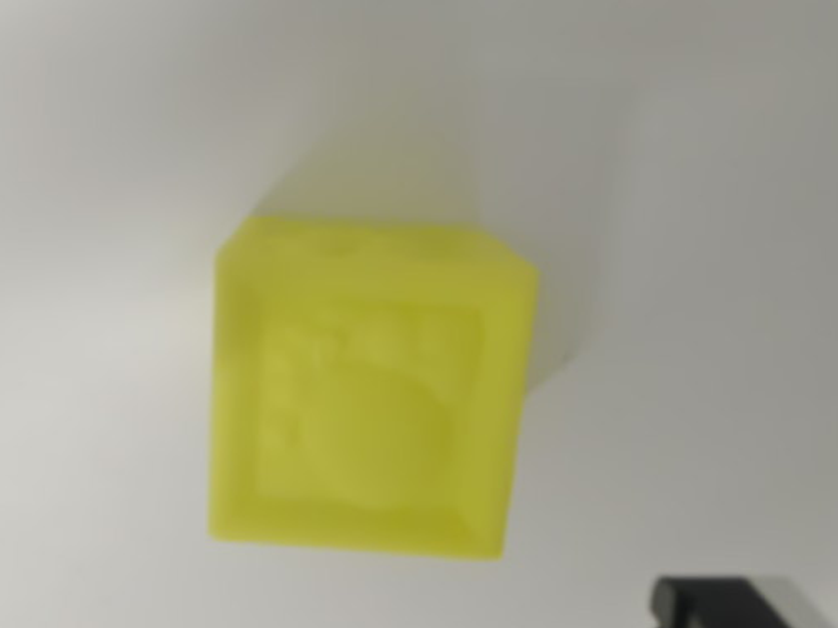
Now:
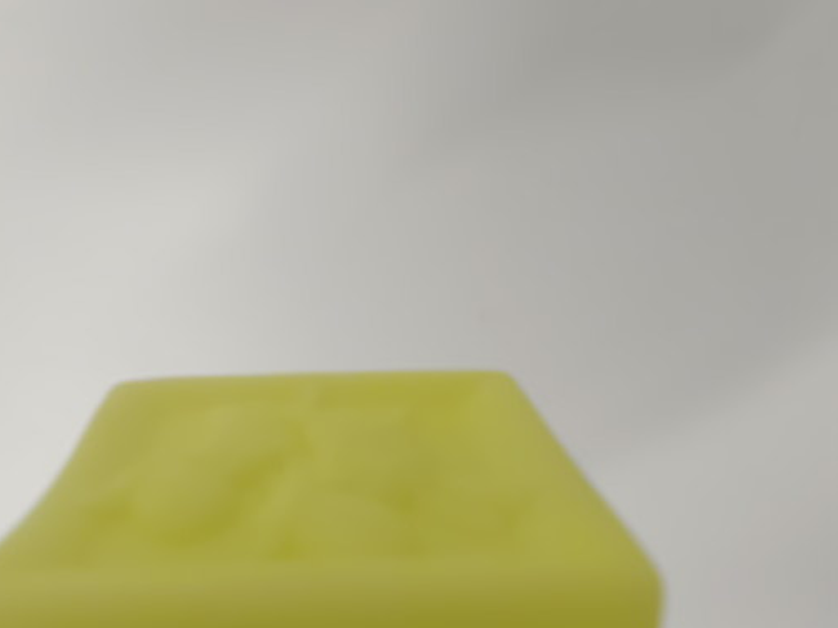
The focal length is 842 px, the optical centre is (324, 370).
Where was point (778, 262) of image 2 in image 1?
out of view
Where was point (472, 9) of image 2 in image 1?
out of view
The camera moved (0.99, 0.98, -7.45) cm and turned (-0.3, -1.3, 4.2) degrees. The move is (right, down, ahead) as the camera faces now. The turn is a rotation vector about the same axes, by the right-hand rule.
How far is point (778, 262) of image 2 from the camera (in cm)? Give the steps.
Same point in image 1: out of view, so can't triangulate
Depth ~ 26.5 cm
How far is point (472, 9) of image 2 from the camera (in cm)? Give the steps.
Same point in image 1: out of view, so can't triangulate
Depth ~ 24.4 cm
